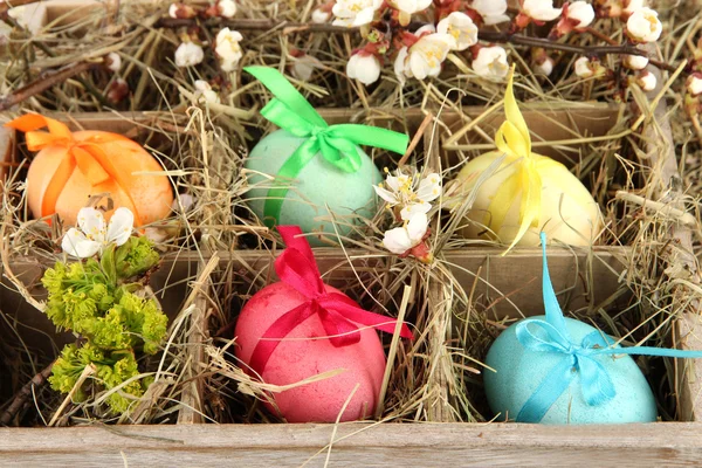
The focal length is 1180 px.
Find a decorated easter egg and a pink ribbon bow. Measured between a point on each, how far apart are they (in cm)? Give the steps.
Decorated easter egg: at (523, 191), depth ~ 43.8 cm
Pink ribbon bow: at (316, 303), depth ~ 39.8 cm
Offset in the image plane ~ 8.5 cm
Depth offset = 43.8 - 39.8 = 4.0 cm
Straight-line distance = sqrt(offset in the image plane**2 + depth offset**2) = sqrt(8.5**2 + 4.0**2) = 9.4 cm
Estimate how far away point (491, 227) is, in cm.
45.3
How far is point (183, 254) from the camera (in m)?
0.43
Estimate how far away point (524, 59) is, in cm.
52.5
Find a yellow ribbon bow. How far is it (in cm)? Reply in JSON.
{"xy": [524, 172], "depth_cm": 44.0}
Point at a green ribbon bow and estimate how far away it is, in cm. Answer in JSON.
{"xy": [315, 136], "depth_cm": 44.9}
